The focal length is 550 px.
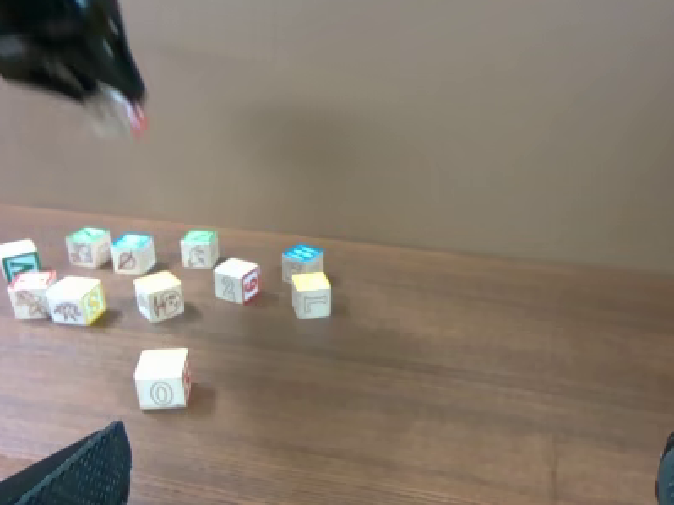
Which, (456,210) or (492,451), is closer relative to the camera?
(492,451)

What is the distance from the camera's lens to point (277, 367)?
1.400ft

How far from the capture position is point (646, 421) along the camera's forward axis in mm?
363

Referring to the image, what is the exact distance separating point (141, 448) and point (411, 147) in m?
0.393

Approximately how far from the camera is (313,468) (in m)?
0.334

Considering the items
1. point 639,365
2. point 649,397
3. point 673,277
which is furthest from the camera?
point 673,277

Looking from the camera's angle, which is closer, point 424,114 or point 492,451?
point 492,451

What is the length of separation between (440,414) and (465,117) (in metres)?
0.324

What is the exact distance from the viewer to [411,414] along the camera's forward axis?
0.376m

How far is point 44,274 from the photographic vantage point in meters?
0.498

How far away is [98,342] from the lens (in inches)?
18.12

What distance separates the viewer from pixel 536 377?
1.349 feet

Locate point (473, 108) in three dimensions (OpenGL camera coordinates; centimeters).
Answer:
(14.4, 15.0, -56.0)

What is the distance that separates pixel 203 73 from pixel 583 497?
0.543 metres

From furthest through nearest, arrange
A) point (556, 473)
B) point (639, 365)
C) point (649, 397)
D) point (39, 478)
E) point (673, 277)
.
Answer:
point (673, 277) → point (639, 365) → point (649, 397) → point (556, 473) → point (39, 478)

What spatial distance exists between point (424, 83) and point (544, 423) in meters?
0.357

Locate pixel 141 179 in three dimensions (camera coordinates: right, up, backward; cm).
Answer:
(-23.4, 8.8, -69.1)

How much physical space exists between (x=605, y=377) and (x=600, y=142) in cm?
25.6

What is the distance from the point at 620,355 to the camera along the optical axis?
1.430ft

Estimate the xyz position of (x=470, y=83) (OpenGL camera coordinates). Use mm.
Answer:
(138, 173, -550)

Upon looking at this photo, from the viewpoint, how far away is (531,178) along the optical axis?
57.3 centimetres

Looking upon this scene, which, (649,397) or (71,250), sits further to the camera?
(71,250)

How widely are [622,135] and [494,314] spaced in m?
0.233
